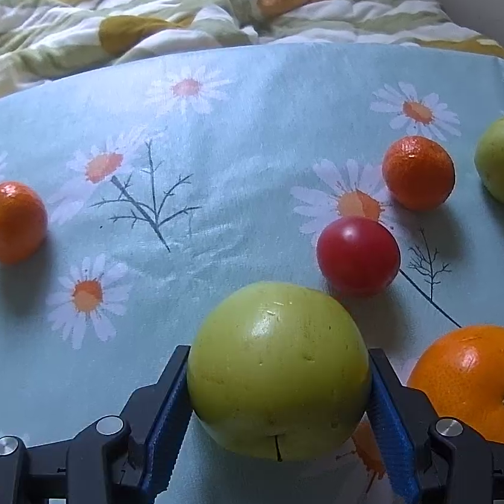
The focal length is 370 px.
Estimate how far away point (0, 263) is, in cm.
14.4
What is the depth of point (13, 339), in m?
0.129
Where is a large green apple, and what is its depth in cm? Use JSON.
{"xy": [278, 374], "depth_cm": 8.6}
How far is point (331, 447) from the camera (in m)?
0.098
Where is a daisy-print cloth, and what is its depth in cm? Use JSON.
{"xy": [187, 195], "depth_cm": 17.0}
